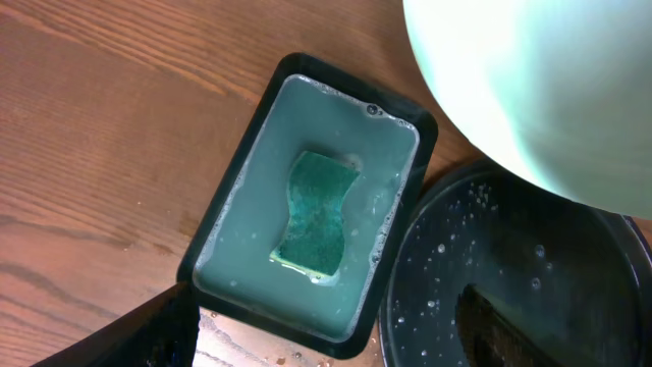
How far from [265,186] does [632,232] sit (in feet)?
1.486

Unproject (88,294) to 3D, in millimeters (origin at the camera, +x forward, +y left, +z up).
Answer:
(315, 232, -106)

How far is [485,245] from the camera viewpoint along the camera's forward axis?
1.271 feet

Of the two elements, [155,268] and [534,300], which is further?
[534,300]

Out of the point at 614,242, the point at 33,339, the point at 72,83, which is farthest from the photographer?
the point at 614,242

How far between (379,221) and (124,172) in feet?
0.905

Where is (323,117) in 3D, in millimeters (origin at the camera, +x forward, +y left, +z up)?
(381, 6, 76)

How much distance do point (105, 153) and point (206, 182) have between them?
0.108 m

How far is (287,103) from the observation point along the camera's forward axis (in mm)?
377

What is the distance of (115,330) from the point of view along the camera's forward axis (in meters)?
0.064

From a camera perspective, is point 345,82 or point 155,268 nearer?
point 155,268

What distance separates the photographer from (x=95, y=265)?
1.052 feet

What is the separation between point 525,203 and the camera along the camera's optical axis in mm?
405

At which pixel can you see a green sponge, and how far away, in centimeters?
(318,208), 33.8 centimeters

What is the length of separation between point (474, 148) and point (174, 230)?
361mm

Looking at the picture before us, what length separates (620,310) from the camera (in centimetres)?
40.1

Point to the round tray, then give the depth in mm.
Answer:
[428, 275], 369 mm

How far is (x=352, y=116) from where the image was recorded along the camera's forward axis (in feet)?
1.270

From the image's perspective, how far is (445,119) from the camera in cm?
41.6
